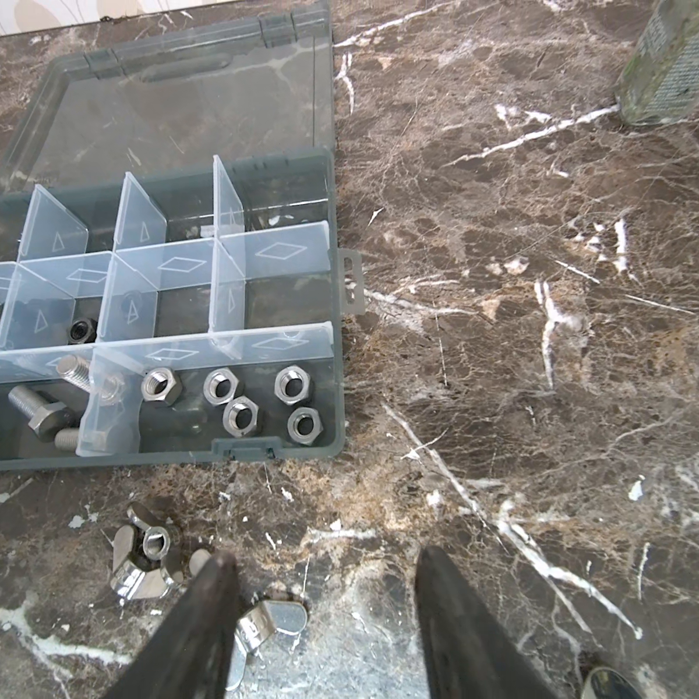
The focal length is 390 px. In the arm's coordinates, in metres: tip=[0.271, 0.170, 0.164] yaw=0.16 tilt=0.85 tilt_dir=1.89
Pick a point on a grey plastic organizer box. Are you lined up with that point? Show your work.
Grey plastic organizer box: pixel (93, 216)
Spot straight below the gripper: (370, 533)
Offset right in the picture ≈ -0.218 m
Offset up in the picture ≈ 0.227 m
Picture right, in the arm's axes = (cos(yaw), sin(yaw)) = (cos(0.16), sin(0.16)) = (0.987, 0.159)
Picture up, in the arm's axes = (-sin(yaw), cos(yaw)) = (-0.159, 0.987)
Move = offset right * picture right + offset up * picture up = -0.218 * (0.987, 0.159) + 0.227 * (-0.159, 0.987) = (-0.251, 0.189) m
Target = tip + move = (0.271, 0.170) + (-0.251, 0.189) = (0.020, 0.359) m
Distance to move = sqrt((-0.251)^2 + 0.189^2) = 0.314 m
Lined up (within 0.02 m)? 0.314 >= 0.02, so no
